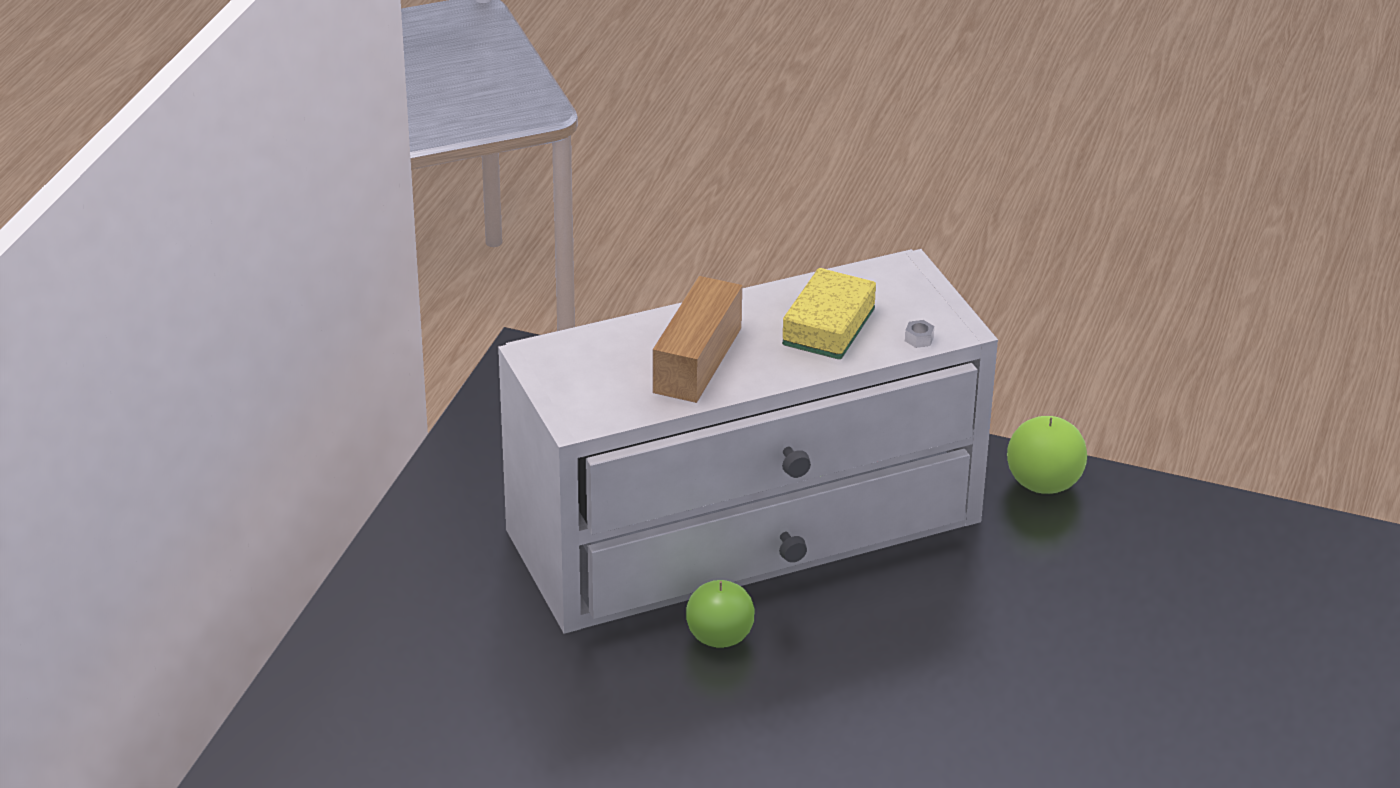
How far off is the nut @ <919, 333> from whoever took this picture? 2.68 m
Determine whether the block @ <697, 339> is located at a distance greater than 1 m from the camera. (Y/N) Y
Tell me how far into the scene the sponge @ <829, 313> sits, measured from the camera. 2.67 m
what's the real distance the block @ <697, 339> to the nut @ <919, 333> 0.23 m
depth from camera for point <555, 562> 2.66 m
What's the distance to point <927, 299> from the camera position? 2.75 m
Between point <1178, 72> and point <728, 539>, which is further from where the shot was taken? point <1178, 72>
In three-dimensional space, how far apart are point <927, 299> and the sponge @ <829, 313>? 0.13 m
